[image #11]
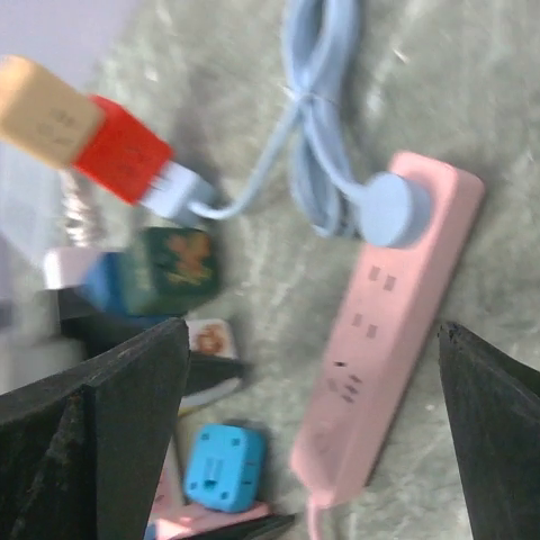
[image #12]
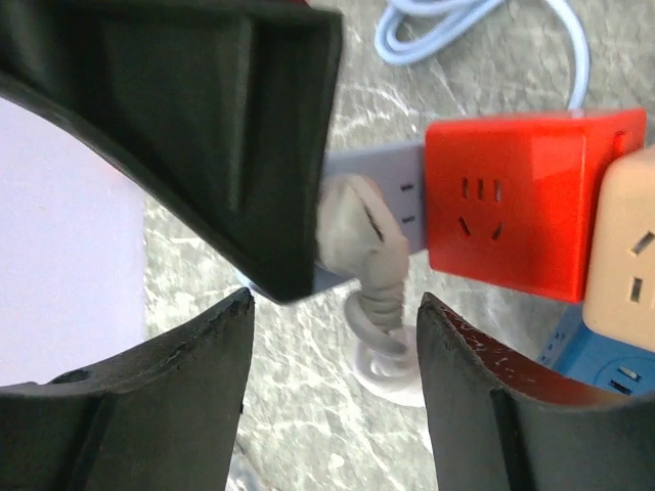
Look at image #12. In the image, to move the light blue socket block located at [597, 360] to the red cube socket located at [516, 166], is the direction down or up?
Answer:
up
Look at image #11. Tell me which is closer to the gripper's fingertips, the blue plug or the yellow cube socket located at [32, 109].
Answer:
the blue plug
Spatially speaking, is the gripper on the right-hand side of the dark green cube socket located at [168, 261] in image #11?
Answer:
yes
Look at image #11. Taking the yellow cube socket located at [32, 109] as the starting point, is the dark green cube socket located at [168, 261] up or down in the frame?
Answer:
down
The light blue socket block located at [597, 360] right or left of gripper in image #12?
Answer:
right
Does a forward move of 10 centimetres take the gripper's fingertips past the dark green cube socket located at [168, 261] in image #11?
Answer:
no
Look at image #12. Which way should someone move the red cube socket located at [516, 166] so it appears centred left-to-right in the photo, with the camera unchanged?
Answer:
left
